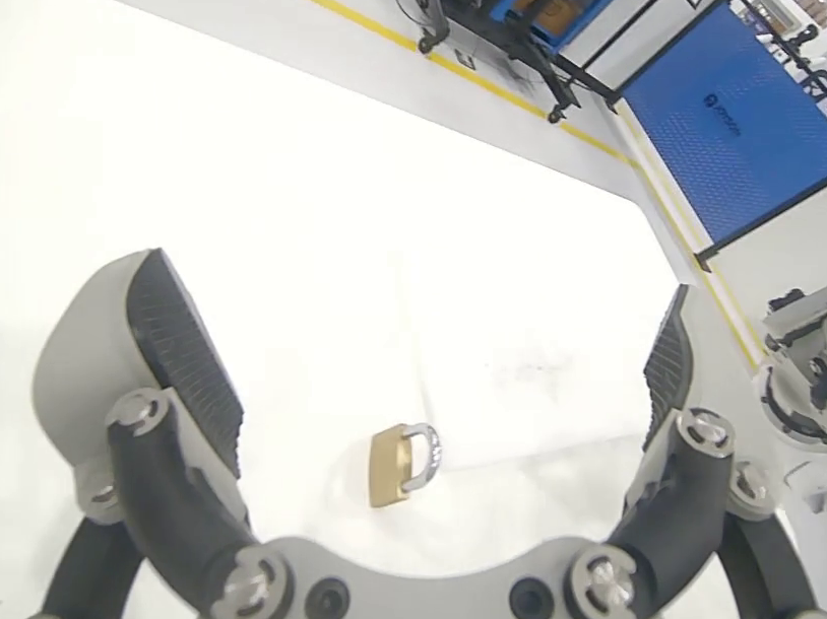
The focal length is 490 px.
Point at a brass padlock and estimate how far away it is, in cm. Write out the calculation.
Position in the image: (390, 446)
Edges: (405, 425), (405, 498)
Apparent size = 498 − 425 = 73 px
Actual size ≈ 4.2 cm
Depth = focal length × actual size / apparent size = 490 × 4.2 / 73 = 28.2 cm
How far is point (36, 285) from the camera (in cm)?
24.4
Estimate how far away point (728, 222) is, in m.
3.13
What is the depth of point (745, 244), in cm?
304.8
